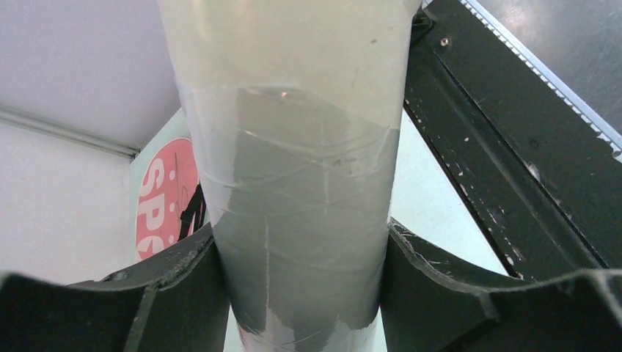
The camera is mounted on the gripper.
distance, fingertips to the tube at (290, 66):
9.8 cm
